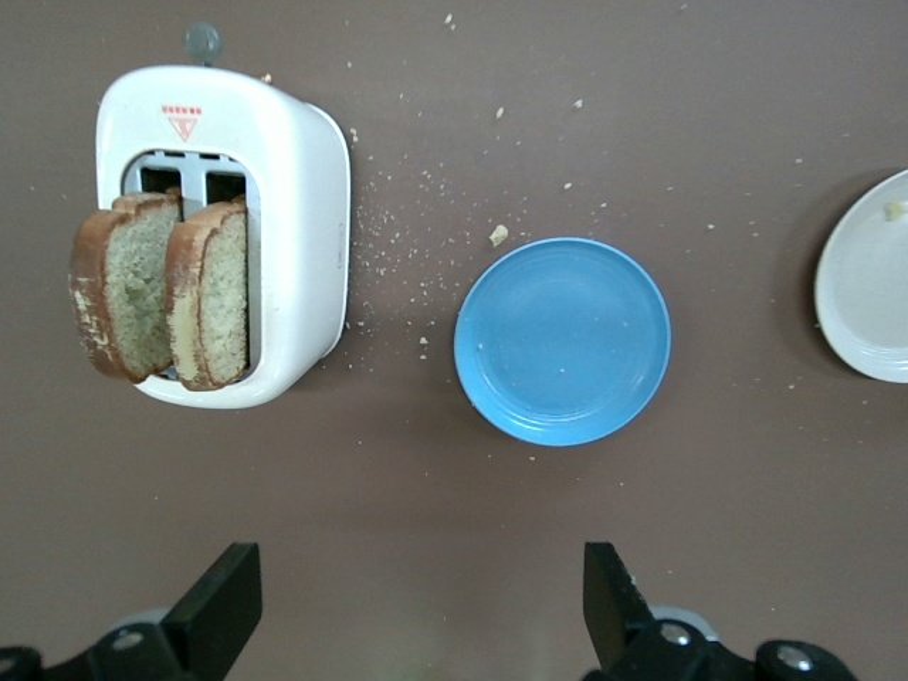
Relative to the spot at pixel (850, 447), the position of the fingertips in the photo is lower.
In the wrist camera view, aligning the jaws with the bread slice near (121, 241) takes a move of 174 mm to the left and 107 mm up.
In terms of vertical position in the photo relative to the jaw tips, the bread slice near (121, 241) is further up.
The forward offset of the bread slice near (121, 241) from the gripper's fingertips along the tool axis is 143 mm.
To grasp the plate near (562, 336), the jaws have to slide right.
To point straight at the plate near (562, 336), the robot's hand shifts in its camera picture up.
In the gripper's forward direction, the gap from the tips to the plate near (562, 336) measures 361 mm.
